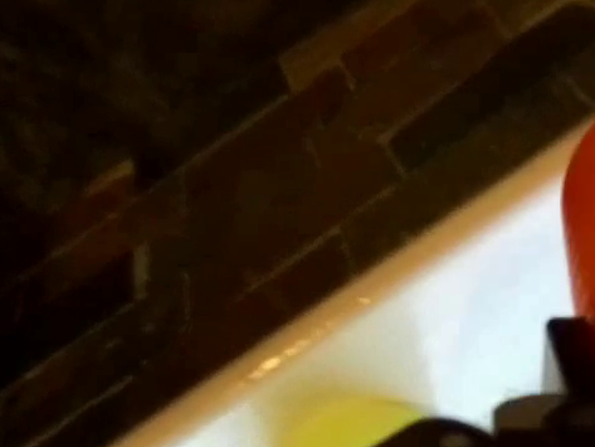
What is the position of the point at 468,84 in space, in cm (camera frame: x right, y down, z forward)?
(6.9, -5.5, 36.7)

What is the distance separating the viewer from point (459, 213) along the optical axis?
27.0 cm

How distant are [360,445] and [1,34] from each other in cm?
31.2

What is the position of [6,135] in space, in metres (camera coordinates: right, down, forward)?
(-0.151, -0.045, 0.519)

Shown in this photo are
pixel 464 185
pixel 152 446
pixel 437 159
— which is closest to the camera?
pixel 152 446

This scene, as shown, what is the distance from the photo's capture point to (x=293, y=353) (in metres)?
0.276

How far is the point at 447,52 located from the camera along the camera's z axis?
1.310 feet

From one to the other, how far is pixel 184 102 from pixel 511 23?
0.675 ft

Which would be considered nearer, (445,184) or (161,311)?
(445,184)

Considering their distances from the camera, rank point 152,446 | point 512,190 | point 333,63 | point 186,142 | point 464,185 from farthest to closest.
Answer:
point 186,142 → point 333,63 → point 464,185 → point 152,446 → point 512,190

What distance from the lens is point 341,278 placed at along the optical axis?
1.055ft

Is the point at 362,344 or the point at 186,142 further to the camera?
the point at 186,142

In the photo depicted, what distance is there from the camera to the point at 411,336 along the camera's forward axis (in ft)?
0.905

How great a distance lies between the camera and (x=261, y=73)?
0.514 metres

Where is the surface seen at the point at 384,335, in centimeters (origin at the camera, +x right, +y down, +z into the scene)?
(2.6, 3.4, 27.4)

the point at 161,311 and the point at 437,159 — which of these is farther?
the point at 161,311

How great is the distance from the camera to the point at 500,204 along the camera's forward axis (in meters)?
0.264

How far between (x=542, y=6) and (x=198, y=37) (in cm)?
20.1

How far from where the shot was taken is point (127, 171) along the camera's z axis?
0.523m

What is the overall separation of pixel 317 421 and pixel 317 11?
0.937 feet

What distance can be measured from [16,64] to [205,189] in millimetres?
129

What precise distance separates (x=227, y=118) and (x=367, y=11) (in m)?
0.092

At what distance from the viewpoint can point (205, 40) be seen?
511 mm
